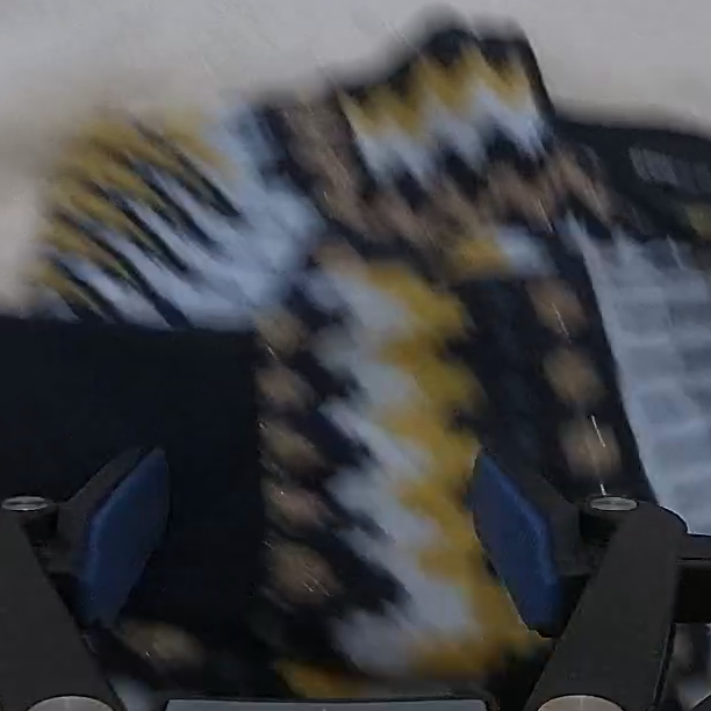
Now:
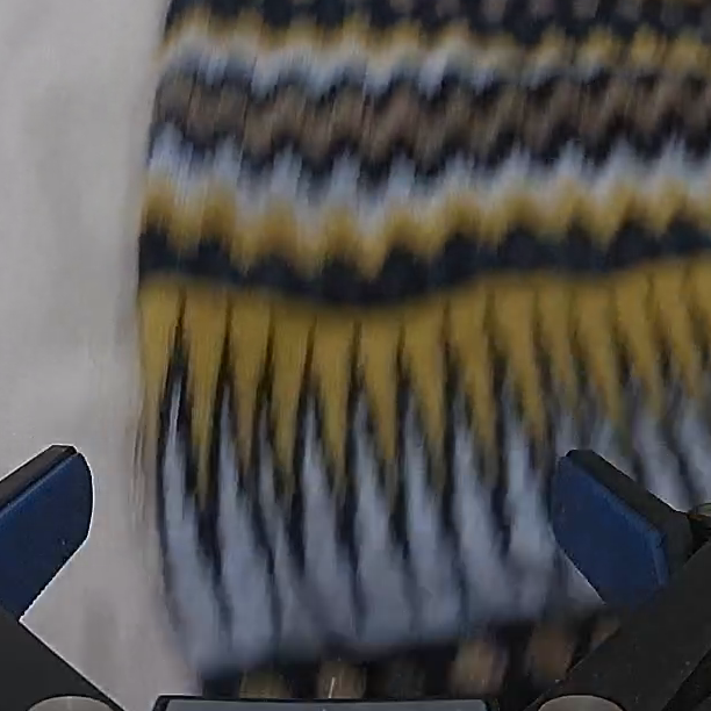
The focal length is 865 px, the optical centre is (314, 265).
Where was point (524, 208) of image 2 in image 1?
out of view
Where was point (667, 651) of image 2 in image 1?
on the gripper
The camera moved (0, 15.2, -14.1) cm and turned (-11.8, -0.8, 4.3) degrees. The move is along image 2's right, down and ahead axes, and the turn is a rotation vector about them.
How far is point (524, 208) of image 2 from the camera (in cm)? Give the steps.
Same point in image 1: out of view, so can't triangulate
Estimated depth ~ 21.3 cm
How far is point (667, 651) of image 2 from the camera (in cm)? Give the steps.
Same point in image 1: it moves with the camera, so can't triangulate
Estimated depth ~ 6.8 cm
